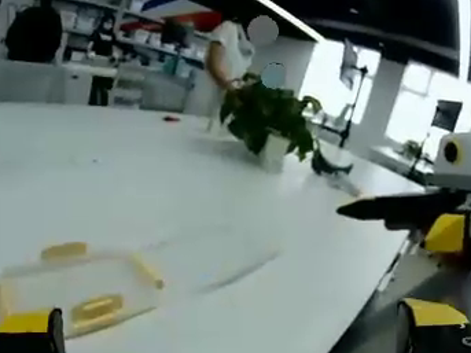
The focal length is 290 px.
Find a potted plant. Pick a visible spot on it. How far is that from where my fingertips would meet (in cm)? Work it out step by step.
Where the fingertips would meet: pixel (225, 287), depth ≈ 12.4 cm
Potted plant: pixel (265, 117), depth ≈ 90.7 cm
Forward = object depth - fingertip depth = 90.7 - 12.4 = 78.3 cm
Right of the fingertips ≈ 11.3 cm
Down from the fingertips ≈ -23.0 cm
Distance = √(forward² + right² + down²) = √(78.3² + 11.3² + (-23.0)²) = 82.4 cm
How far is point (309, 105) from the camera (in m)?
0.971
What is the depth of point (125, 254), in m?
0.369
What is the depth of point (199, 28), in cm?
505.2
